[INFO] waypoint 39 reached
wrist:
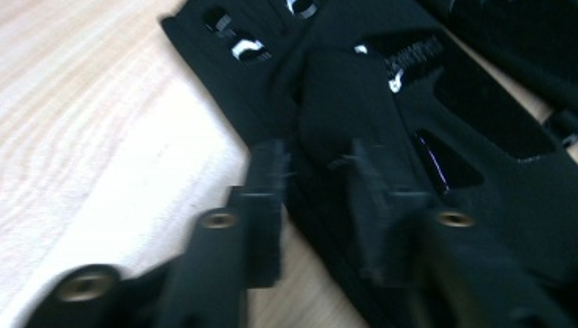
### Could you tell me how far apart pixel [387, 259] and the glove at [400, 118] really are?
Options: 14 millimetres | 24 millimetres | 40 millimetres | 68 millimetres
68 millimetres

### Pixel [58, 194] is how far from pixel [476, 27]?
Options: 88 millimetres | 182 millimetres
182 millimetres

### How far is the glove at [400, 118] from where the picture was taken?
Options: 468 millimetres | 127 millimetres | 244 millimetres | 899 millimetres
127 millimetres

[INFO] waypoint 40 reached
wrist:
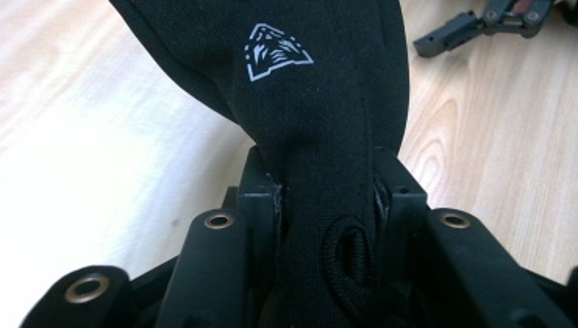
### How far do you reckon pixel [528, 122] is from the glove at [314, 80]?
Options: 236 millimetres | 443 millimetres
236 millimetres

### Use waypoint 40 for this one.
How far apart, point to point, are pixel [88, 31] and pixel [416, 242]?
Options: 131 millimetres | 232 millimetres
232 millimetres

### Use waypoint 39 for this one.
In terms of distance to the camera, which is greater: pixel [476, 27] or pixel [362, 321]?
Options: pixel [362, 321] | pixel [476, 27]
pixel [476, 27]

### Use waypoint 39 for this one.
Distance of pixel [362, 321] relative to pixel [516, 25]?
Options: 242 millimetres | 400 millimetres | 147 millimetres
147 millimetres

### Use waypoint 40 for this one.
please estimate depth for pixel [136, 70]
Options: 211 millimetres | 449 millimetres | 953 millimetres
211 millimetres

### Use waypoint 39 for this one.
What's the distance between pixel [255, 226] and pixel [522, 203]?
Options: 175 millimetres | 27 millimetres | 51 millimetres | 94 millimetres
94 millimetres

